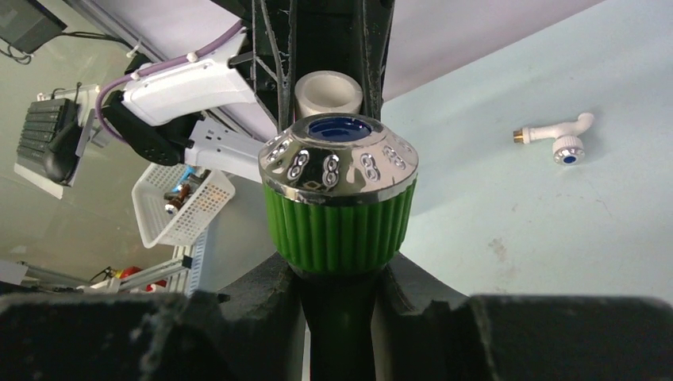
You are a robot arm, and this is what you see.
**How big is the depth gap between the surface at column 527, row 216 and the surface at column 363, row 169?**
431 mm

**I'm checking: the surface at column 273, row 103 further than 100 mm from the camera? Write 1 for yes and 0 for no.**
1

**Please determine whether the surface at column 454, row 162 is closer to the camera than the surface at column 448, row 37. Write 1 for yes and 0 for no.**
1

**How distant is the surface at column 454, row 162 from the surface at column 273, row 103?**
472 mm

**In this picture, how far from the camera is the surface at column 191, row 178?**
957 mm

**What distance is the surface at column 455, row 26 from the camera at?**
682 mm

